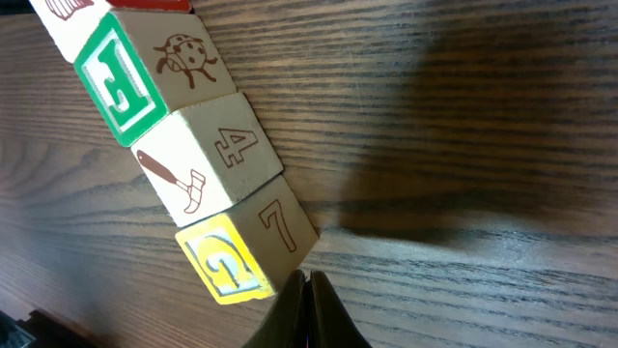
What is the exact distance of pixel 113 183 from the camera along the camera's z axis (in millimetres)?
169

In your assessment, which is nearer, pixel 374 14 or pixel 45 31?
pixel 374 14

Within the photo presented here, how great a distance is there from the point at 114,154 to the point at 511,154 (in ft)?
0.555

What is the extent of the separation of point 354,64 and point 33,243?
12.46 inches

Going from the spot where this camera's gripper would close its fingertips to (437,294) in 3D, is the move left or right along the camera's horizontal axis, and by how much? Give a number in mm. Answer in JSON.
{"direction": "right", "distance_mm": 43}

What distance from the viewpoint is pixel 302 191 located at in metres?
0.112

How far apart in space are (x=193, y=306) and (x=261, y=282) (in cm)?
11.0

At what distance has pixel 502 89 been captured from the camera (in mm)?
73

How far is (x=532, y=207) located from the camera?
79 mm

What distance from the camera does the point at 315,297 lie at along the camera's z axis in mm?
74

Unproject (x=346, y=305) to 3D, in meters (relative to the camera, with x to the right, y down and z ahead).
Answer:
(0.016, 0.053, 0.123)

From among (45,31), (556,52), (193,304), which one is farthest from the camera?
(193,304)

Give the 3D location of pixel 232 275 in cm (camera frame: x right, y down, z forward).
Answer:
(-2.3, 3.2, 9.7)

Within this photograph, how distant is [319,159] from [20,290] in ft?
1.364

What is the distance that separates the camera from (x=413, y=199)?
0.306 ft

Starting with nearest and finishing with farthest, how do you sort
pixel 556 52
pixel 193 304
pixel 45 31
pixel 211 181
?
1. pixel 556 52
2. pixel 211 181
3. pixel 45 31
4. pixel 193 304

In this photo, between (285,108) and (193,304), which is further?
(193,304)

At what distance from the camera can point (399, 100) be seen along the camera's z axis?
0.085 m

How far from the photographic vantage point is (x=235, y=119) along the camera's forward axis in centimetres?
9.9

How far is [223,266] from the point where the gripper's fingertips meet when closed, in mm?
26

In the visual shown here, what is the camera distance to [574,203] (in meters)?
0.075

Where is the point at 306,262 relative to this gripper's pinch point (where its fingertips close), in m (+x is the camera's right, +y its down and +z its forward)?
(0.000, 0.001, 0.029)

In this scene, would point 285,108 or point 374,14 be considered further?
point 285,108

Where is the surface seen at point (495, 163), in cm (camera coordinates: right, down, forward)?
(4.9, -0.2, 8.0)

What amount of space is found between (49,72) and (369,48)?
166 mm

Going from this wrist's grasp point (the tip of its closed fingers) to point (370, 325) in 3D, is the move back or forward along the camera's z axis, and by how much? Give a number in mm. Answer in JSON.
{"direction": "forward", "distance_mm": 26}
